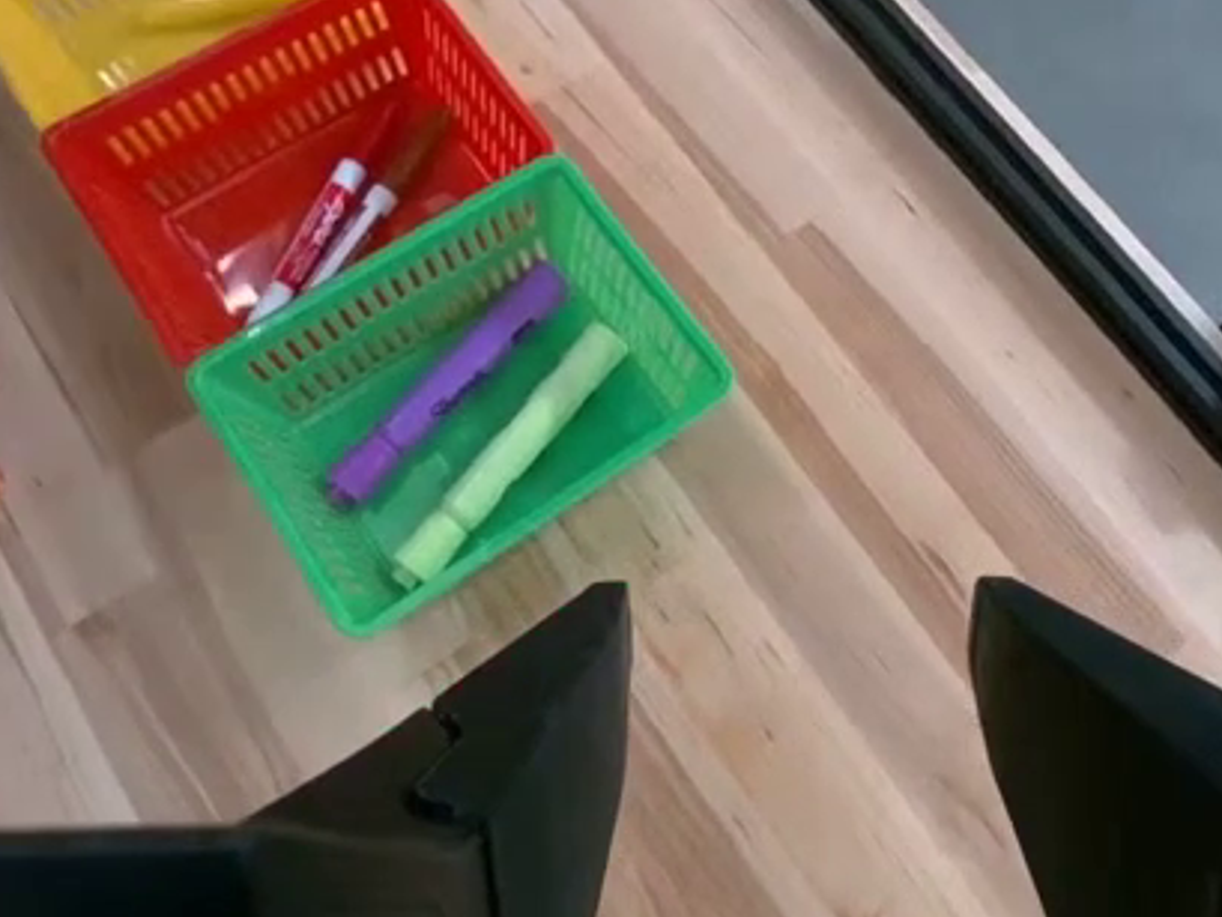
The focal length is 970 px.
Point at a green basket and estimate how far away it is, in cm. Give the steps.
Pixel: (294, 389)
Edge pixels: (267, 510), (651, 268)
Size in pixels = sqrt((651 - 267)^2 + (510 - 268)^2) = 454 px
Physical size ≈ 15.1 cm
Distance from the camera = focal length * physical size / size in pixels = 970 * 15.1 / 454 = 32.3 cm
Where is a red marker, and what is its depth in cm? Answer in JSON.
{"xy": [333, 201], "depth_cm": 39.1}
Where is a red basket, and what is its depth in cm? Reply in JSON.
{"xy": [195, 162], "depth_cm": 38.5}
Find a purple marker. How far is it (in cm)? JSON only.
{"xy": [533, 297], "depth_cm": 37.7}
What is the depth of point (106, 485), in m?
0.365
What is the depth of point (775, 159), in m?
0.422
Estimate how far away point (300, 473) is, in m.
0.346
